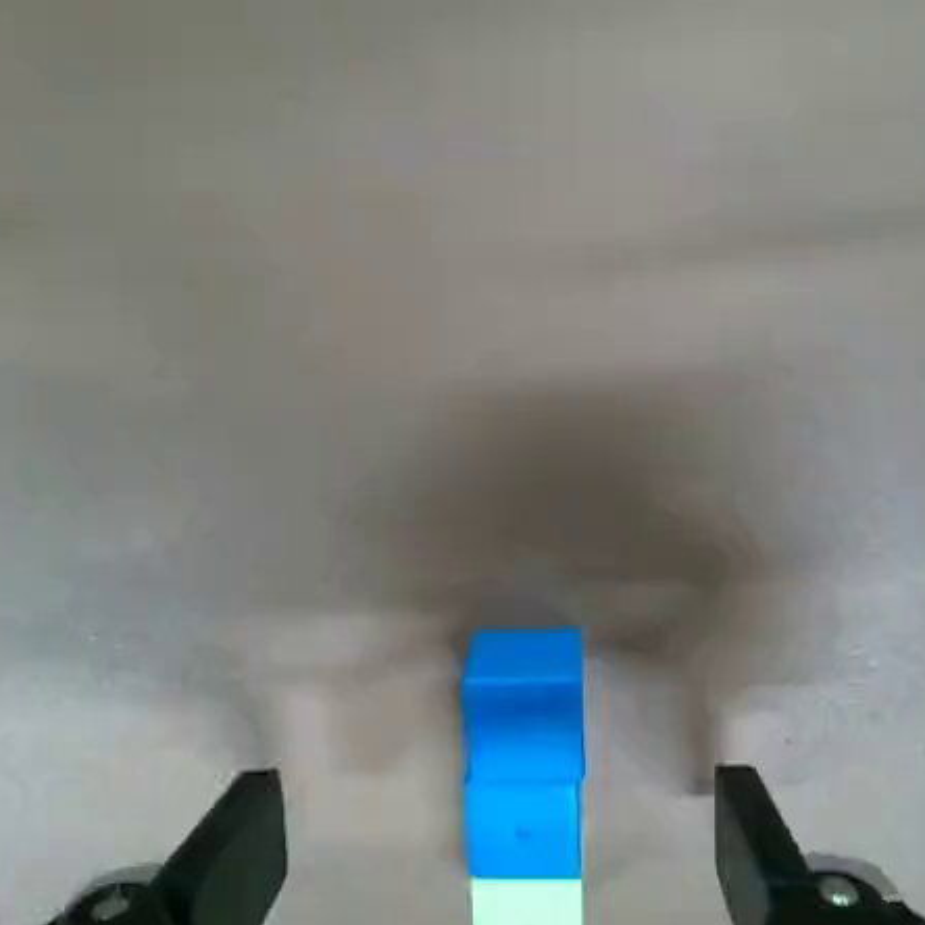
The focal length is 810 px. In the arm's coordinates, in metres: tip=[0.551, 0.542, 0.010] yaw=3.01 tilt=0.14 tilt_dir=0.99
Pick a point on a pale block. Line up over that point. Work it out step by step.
Pale block: pixel (526, 923)
Spot straight below the gripper: (506, 777)
Offset right in the image ≈ 0.006 m
Offset up in the image ≈ -0.013 m
Image right, in the arm's axes = (cos(yaw), sin(yaw)) = (cos(3.01), sin(3.01)) = (-0.991, 0.131)
Image up, in the arm's axes = (-sin(yaw), cos(yaw)) = (-0.131, -0.991)
Move = offset right * image right + offset up * image up = 0.006 * (-0.991, 0.131) + (-0.013) * (-0.131, -0.991) = (-0.004, 0.014) m
Target = tip + move = (0.551, 0.542) + (-0.004, 0.014) = (0.547, 0.556) m
Length of the move = sqrt((-0.004)^2 + 0.014^2) = 0.015 m
Already lined up (within 0.02 m)? 0.015 < 0.02, so yes
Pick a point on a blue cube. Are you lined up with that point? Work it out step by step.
Blue cube: pixel (526, 711)
Spot straight below the gripper: (506, 777)
Offset right in the image ≈ 0.006 m
Offset up in the image ≈ 0.026 m
Image right, in the arm's axes = (cos(yaw), sin(yaw)) = (cos(3.01), sin(3.01)) = (-0.991, 0.131)
Image up, in the arm's axes = (-sin(yaw), cos(yaw)) = (-0.131, -0.991)
Move = offset right * image right + offset up * image up = 0.006 * (-0.991, 0.131) + 0.026 * (-0.131, -0.991) = (-0.009, -0.025) m
Target = tip + move = (0.551, 0.542) + (-0.009, -0.025) = (0.542, 0.517) m
Length of the move = sqrt((-0.009)^2 + (-0.025)^2) = 0.027 m
Lined up (within 0.02 m)? 0.027 >= 0.02, so no
